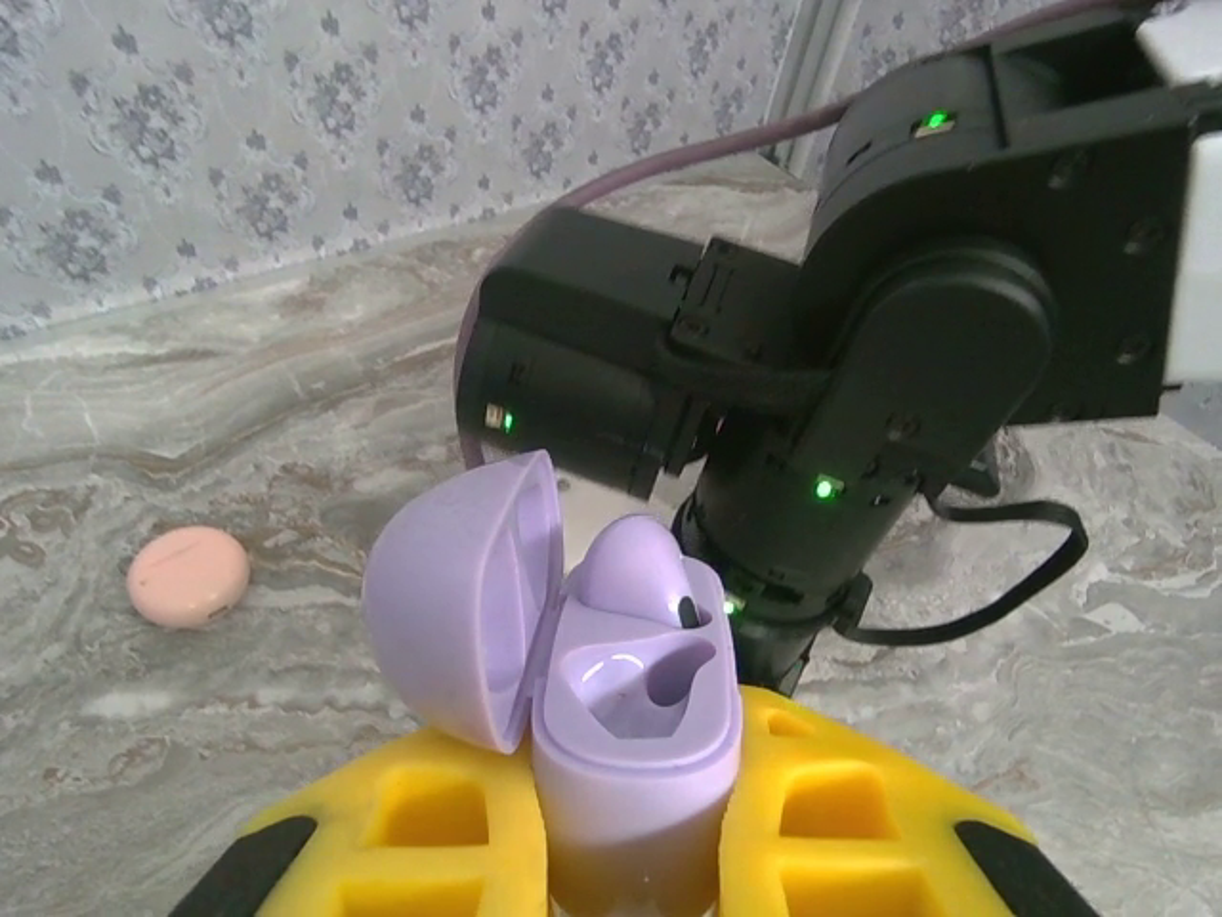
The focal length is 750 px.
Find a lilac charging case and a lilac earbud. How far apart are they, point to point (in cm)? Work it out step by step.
Lilac charging case: pixel (499, 648), depth ≈ 6.9 cm
Lilac earbud: pixel (634, 574), depth ≈ 8.6 cm
Offset in the image plane ≈ 1.4 cm
Depth offset = 8.6 − 6.9 = 1.7 cm
Total distance = √(offset in the image plane² + depth offset²) = √(1.4² + 1.7²) = 2.2 cm
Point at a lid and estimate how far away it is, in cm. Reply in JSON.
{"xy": [464, 572], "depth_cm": 6.6}
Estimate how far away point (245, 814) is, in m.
0.290
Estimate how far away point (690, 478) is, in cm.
44.9
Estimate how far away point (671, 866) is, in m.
0.067
